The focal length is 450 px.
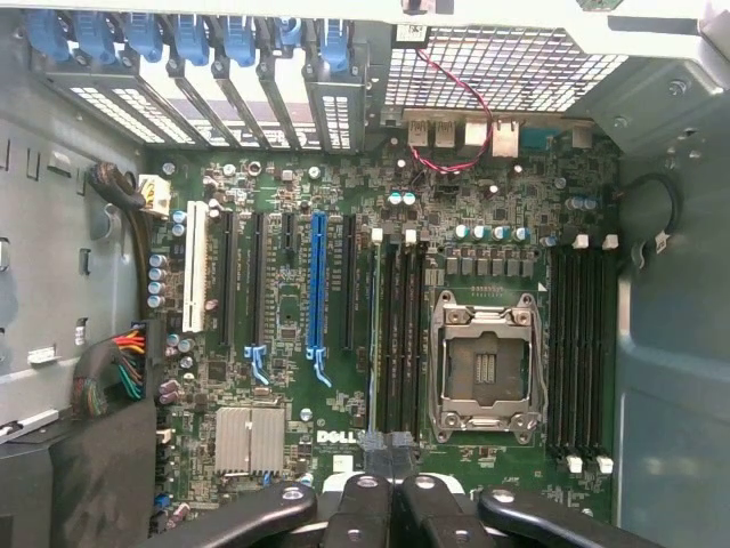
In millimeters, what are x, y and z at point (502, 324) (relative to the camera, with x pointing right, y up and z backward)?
(94, -31, -304)

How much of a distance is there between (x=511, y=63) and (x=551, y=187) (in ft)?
0.39

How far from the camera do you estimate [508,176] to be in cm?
31.5

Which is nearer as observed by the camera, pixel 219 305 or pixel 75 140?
pixel 75 140

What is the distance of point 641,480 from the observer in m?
0.28

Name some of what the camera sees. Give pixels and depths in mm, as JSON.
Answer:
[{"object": "socket", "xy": [483, 363], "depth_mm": 310}]

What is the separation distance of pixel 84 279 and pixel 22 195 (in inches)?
2.40

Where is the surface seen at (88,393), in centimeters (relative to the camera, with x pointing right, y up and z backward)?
(-14.7, -6.1, -23.6)

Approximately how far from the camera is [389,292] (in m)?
0.31

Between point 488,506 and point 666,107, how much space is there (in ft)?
0.71

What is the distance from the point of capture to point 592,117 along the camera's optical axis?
26.8 cm

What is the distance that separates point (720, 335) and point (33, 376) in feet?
1.12

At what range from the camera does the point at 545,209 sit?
1.035 ft

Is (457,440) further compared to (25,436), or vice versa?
(457,440)

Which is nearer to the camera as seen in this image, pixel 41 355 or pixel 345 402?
pixel 41 355

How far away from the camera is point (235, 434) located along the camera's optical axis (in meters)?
0.30

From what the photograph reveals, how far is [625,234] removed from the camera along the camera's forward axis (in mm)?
308

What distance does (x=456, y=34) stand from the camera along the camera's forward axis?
19.7 cm
